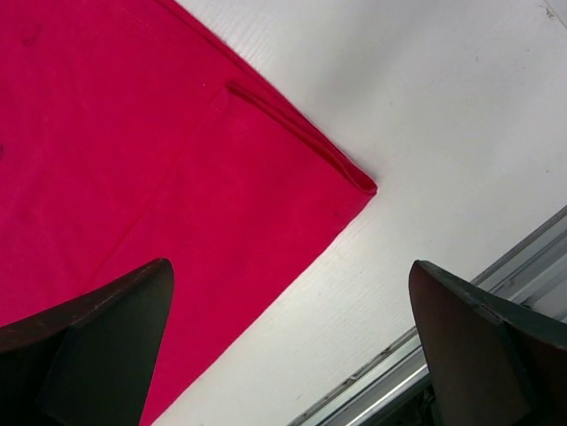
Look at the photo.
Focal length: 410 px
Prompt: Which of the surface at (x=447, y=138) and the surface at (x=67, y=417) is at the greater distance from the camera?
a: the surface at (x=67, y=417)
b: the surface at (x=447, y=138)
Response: b: the surface at (x=447, y=138)

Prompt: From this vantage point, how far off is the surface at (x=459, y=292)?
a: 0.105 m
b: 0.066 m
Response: a: 0.105 m

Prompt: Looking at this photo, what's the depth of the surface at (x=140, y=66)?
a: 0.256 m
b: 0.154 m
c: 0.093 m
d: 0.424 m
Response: a: 0.256 m

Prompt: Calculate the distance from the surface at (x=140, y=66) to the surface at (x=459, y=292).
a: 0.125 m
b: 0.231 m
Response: b: 0.231 m

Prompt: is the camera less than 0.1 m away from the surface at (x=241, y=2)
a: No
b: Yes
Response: a: No

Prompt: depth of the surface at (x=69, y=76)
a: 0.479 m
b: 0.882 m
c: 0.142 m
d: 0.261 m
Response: d: 0.261 m

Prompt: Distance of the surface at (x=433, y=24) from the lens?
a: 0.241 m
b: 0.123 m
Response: a: 0.241 m

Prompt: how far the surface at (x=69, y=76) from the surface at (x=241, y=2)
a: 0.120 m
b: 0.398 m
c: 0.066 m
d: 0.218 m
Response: a: 0.120 m

